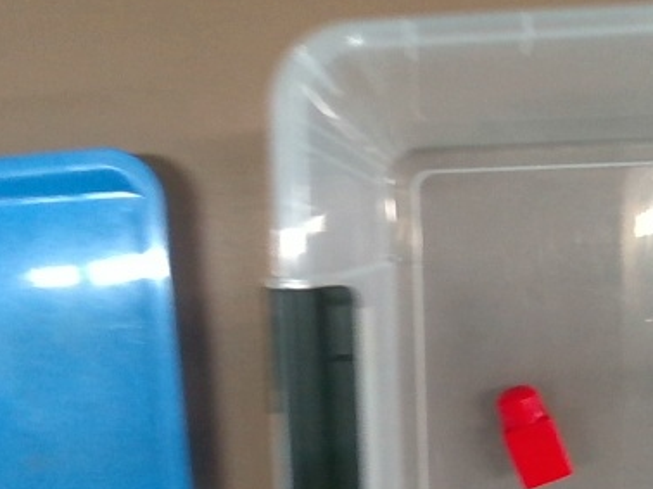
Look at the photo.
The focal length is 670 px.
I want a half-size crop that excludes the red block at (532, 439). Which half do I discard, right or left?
right
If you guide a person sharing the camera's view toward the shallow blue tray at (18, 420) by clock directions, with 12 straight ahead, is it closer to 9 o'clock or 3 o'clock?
9 o'clock
